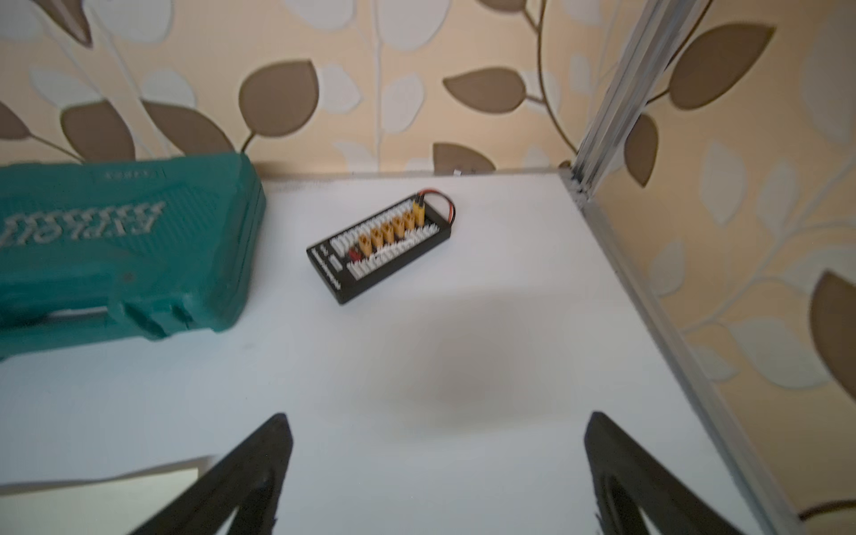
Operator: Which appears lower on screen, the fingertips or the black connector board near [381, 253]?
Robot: the fingertips
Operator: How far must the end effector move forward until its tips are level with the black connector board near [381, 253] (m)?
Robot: 0.209 metres
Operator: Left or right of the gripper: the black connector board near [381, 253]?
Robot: left
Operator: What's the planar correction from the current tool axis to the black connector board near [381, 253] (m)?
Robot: left by 0.053 metres, then down by 0.037 metres
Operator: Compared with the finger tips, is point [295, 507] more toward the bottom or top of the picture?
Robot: bottom
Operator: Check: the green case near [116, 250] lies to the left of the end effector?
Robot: yes
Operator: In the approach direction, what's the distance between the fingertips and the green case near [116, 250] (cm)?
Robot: 15.2 centimetres
